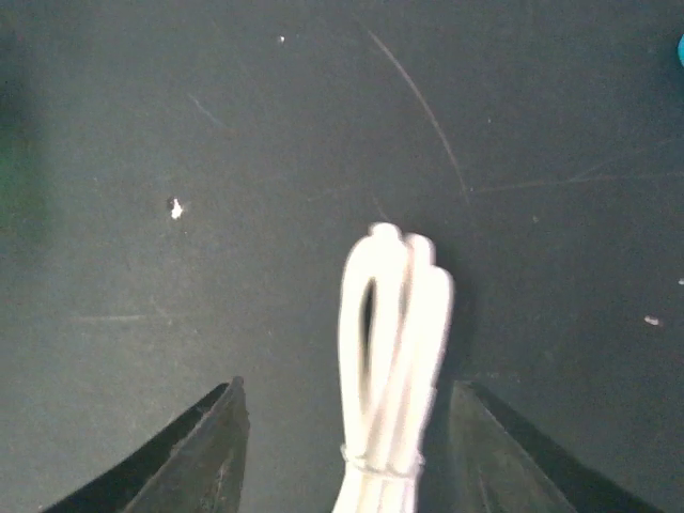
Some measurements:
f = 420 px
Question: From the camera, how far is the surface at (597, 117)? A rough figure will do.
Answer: 18 cm.

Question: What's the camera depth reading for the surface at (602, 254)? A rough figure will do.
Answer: 17 cm.

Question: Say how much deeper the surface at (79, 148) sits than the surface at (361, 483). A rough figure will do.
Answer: 3 cm.

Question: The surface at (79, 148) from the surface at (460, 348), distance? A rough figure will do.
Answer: 18 cm.

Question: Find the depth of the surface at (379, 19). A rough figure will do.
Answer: 19 cm.

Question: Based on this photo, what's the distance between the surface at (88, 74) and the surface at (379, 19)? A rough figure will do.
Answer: 13 cm.

